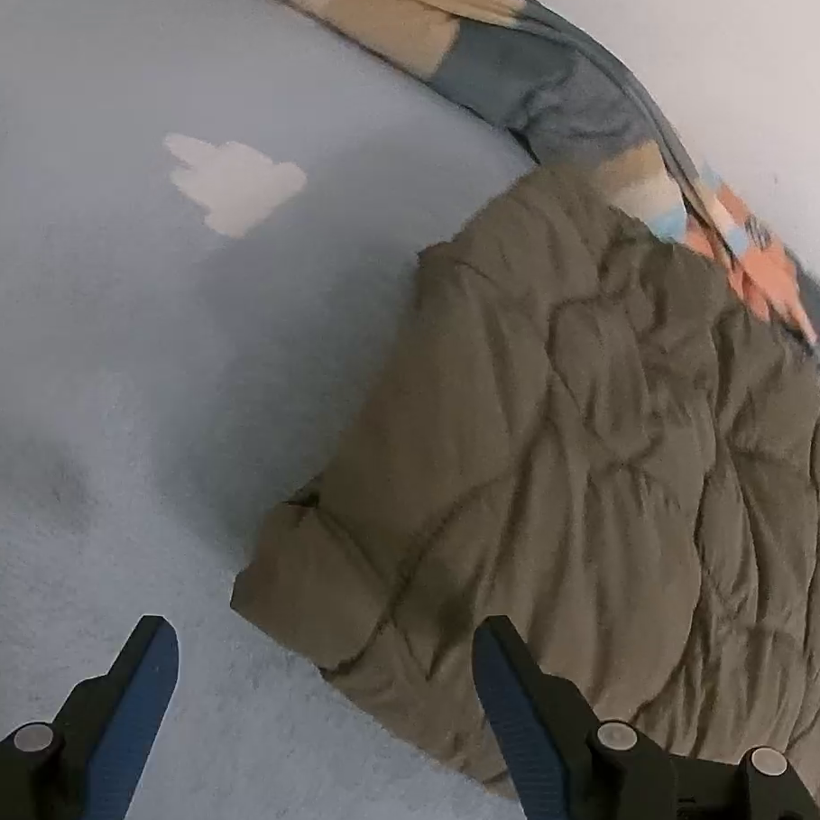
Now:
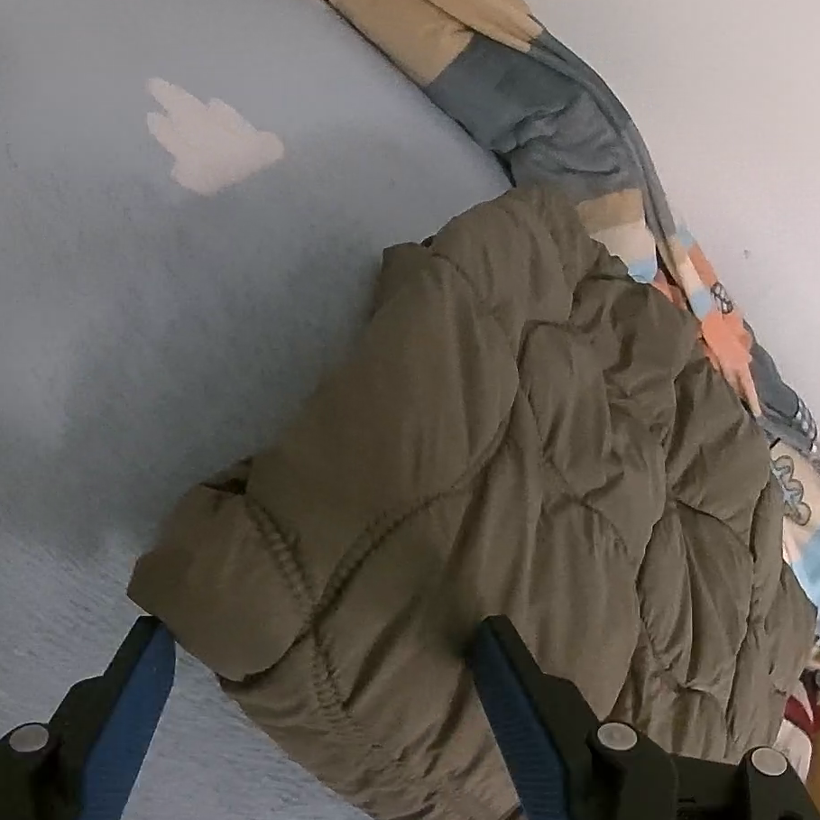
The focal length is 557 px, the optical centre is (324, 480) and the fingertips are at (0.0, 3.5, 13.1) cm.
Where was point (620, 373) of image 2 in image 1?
[657, 333]
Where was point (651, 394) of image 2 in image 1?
[691, 347]
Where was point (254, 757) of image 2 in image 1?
[363, 737]
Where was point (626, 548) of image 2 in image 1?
[678, 502]
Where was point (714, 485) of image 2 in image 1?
[765, 427]
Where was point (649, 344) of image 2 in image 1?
[680, 299]
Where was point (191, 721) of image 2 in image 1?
[302, 709]
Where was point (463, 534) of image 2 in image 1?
[513, 514]
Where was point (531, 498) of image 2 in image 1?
[574, 472]
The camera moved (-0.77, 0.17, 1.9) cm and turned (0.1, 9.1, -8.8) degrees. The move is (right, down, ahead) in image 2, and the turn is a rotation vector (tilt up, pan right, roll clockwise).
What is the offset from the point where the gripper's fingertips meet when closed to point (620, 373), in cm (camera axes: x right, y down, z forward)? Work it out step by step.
Same point in image 1: (657, 333)
Lens distortion: too large to triangulate
Estimated depth ~ 21.2 cm
Right of the camera ~ 12.7 cm
Down from the camera ~ -4.6 cm
Offset = (right, down, depth) - fingertips = (12.7, -4.6, 21.2) - (0.0, 3.5, 13.1) = (12.7, -8.1, 8.1) cm
Would the fingertips close on that exact spot? no
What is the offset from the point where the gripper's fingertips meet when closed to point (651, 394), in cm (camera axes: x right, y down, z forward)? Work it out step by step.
Same point in image 1: (691, 347)
Lens distortion: too large to triangulate
Estimated depth ~ 21.6 cm
Right of the camera ~ 14.6 cm
Down from the camera ~ -3.8 cm
Offset = (right, down, depth) - fingertips = (14.6, -3.8, 21.6) - (0.0, 3.5, 13.1) = (14.6, -7.3, 8.5) cm
Would the fingertips close on that exact spot? no
